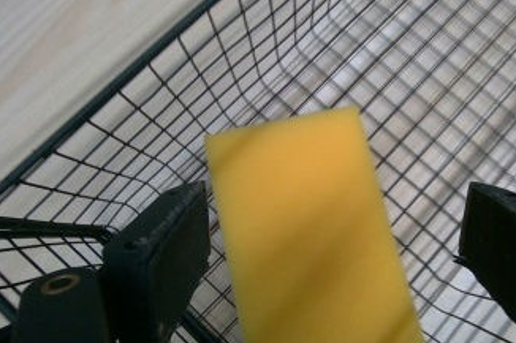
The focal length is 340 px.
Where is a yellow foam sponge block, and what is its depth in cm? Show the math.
Pixel: (326, 316)
Edge pixels: (229, 263), (390, 231)
Apparent span = √((390 - 229)² + (263 - 231)²) = 164 px
Actual span ≈ 6.5 cm
Distance = focal length · actual span / apparent span = 340 · 6.5 / 164 = 13.5 cm
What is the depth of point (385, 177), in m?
0.176
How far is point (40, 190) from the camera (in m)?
0.171
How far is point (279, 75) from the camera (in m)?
0.184
